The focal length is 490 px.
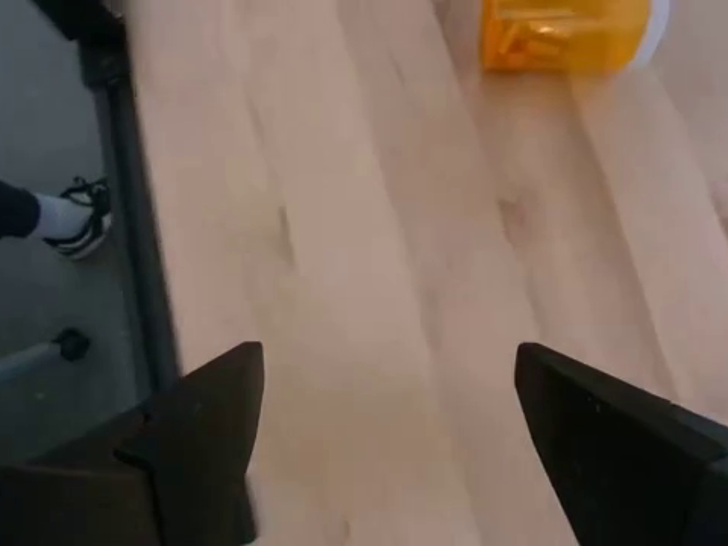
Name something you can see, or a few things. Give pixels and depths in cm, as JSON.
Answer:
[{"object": "bottle", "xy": [558, 31], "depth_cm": 20.8}]

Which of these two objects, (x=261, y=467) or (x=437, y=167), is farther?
(x=437, y=167)

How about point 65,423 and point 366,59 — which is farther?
point 65,423

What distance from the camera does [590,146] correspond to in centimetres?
22.1

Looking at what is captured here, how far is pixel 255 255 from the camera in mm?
207

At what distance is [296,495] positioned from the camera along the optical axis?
18.8 centimetres

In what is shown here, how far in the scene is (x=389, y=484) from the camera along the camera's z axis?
189 mm

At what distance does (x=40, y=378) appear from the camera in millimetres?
909

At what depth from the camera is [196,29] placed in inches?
9.12

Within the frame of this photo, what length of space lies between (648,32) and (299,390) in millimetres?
198

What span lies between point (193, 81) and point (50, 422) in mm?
914

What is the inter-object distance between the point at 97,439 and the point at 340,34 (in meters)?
0.218

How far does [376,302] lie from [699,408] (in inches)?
5.33

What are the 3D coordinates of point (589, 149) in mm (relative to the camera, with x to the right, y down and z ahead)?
(100, -55, 221)

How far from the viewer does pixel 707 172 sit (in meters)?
0.219

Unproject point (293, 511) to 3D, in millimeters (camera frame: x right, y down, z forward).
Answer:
(-27, 92, 186)

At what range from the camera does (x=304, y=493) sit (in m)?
0.188

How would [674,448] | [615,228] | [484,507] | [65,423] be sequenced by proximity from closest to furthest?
[674,448], [484,507], [615,228], [65,423]
